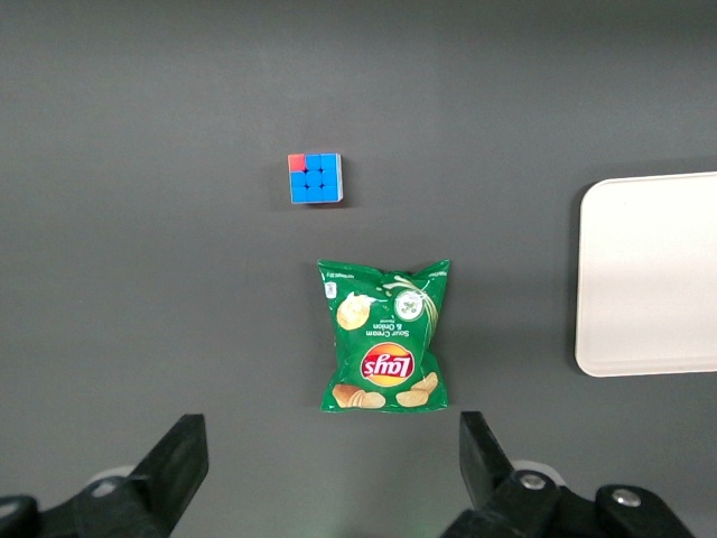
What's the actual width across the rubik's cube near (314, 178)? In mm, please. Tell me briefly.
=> About 58 mm.
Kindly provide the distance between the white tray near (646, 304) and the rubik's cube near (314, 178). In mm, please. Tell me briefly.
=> Just about 459 mm.
